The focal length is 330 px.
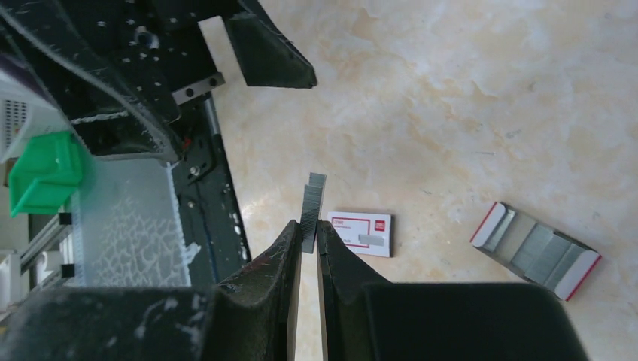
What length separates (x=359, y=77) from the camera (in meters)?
0.34

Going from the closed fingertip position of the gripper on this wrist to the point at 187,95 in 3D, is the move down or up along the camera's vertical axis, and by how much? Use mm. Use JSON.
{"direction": "up", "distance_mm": 81}

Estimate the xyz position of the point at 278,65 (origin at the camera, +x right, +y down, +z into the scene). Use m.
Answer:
(-0.026, -0.074, 0.204)

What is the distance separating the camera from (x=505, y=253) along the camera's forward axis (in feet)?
0.81

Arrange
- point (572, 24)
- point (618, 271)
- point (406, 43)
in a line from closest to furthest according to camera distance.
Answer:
point (618, 271)
point (572, 24)
point (406, 43)

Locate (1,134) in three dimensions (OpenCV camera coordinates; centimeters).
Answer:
(-75.5, -11.5, 76.4)

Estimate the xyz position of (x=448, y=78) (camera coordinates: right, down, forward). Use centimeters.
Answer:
(11.5, -9.3, 28.8)

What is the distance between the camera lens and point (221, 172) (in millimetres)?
452

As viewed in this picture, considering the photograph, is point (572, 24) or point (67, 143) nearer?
point (572, 24)

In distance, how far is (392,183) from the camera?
0.31 metres

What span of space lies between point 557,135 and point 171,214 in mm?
496

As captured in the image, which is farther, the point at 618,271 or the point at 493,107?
the point at 493,107

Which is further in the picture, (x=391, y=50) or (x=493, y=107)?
(x=391, y=50)

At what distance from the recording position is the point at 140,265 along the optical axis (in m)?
0.55

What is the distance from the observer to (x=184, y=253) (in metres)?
0.48

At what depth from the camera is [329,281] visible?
81 mm

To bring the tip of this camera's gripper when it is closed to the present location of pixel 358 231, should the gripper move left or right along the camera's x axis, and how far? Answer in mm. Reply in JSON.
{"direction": "right", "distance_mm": 41}

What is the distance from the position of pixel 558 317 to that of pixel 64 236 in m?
0.95

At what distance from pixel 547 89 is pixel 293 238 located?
23.9cm

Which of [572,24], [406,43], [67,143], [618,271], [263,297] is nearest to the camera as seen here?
[263,297]

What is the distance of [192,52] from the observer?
229 mm

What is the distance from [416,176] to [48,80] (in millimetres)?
266

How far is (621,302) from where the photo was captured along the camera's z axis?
21.0 cm

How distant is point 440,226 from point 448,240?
0.045ft

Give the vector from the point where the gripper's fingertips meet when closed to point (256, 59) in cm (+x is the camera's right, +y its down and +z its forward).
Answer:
(-3.7, -10.2, 6.6)

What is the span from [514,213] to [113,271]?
0.65 m

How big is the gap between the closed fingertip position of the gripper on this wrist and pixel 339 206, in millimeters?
193
